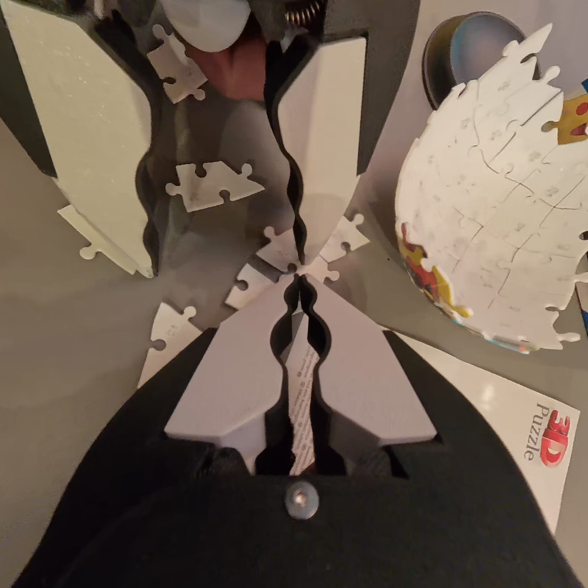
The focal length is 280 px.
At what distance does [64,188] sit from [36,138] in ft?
0.049

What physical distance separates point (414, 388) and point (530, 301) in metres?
0.130

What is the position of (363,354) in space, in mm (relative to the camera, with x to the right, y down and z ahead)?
(22, 19, 86)

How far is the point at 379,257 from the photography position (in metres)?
0.170

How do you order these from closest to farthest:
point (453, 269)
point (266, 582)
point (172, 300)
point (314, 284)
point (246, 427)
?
point (266, 582) → point (246, 427) → point (314, 284) → point (172, 300) → point (453, 269)

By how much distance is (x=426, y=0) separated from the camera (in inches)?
7.61

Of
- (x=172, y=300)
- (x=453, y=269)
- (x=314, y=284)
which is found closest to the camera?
(x=314, y=284)

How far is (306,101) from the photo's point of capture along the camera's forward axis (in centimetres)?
8.6

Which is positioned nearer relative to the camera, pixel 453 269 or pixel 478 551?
pixel 478 551

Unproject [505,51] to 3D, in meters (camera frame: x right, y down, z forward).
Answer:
(0.091, -0.103, 0.123)

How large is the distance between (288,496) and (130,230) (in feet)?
0.332

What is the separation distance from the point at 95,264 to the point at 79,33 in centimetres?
9.5

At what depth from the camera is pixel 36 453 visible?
12.4 cm

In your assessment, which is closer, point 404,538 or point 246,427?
point 404,538

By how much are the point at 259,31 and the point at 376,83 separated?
0.167 feet

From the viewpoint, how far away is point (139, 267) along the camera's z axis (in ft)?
0.414

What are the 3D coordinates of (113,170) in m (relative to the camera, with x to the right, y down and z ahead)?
(-0.055, -0.037, 0.090)

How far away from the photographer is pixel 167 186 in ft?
0.471

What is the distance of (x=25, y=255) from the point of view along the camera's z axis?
0.131m

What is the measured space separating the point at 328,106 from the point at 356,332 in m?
0.071

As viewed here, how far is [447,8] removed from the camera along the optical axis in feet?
0.647

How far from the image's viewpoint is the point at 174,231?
14.6 centimetres
